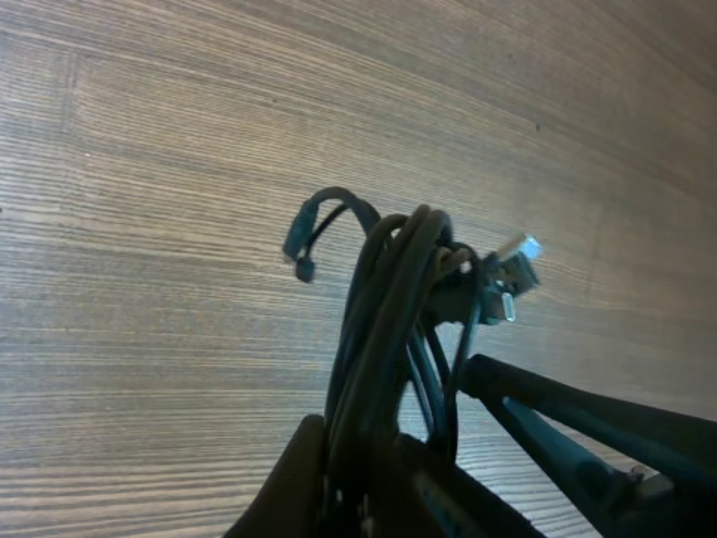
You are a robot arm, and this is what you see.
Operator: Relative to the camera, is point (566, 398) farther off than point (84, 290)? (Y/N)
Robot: N
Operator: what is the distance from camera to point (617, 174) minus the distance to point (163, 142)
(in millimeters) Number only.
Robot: 200
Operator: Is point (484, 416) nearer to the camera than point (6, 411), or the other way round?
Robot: point (6, 411)
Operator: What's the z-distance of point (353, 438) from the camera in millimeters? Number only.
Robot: 82
